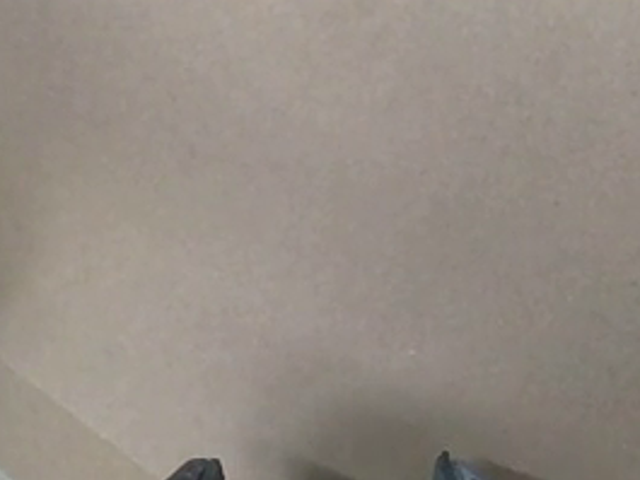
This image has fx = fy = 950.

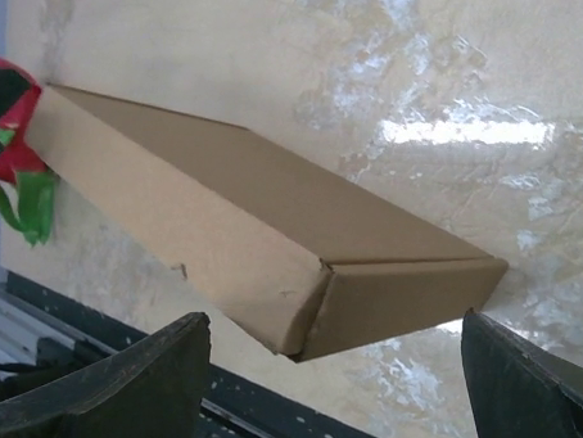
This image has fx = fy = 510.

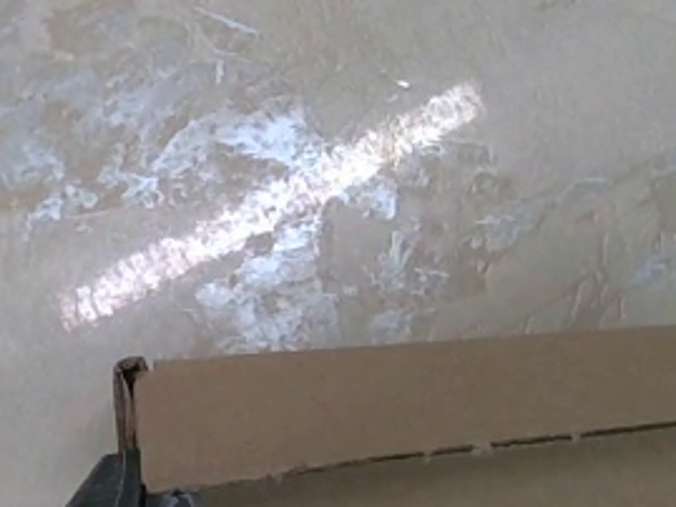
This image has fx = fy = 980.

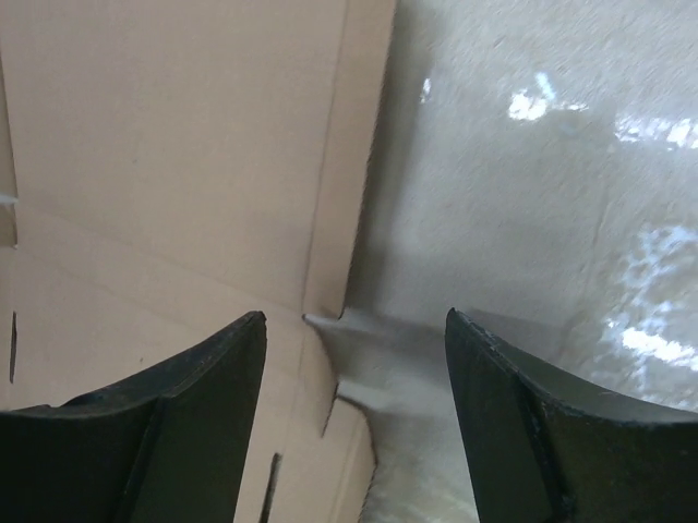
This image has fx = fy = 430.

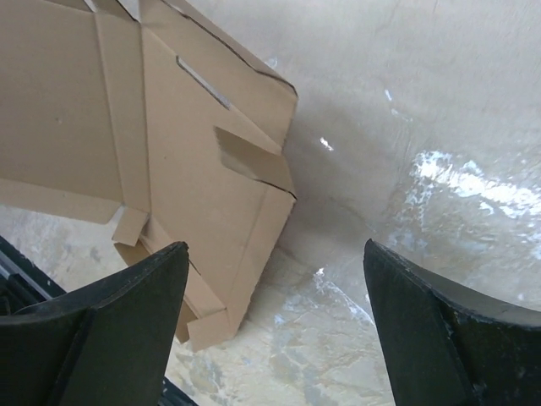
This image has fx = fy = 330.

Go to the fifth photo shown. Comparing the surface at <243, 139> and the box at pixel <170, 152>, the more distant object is the box at pixel <170, 152>.
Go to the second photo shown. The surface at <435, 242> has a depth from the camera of 8.4 inches.
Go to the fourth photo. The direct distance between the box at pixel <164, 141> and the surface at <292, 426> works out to 5.6 inches.
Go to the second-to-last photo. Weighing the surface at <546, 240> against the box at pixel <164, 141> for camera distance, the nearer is the surface at <546, 240>.
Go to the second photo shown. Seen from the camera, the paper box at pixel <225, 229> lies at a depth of 6.4 inches.
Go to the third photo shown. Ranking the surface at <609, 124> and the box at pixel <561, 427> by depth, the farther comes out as the surface at <609, 124>.
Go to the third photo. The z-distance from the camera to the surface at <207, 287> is 11.2 inches.
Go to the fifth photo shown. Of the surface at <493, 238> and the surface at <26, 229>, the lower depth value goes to the surface at <493, 238>.
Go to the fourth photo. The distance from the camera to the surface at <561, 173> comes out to 5.1 inches.
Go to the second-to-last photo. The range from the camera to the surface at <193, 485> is 3.3 inches.
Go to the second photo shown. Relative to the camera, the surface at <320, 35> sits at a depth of 12.4 inches.
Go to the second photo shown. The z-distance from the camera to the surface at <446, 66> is 10.0 inches.
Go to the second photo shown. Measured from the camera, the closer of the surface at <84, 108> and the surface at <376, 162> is the surface at <84, 108>.
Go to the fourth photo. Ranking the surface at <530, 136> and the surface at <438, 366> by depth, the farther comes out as the surface at <438, 366>.
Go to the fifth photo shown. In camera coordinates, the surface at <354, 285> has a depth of 10.0 inches.
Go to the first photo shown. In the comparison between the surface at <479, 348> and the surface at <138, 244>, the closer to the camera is the surface at <479, 348>.
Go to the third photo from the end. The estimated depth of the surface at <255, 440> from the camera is 5.6 inches.
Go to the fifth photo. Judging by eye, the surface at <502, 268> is 8.3 inches from the camera.
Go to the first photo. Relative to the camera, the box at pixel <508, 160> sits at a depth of 5.8 inches.
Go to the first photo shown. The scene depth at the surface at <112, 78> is 6.9 inches.
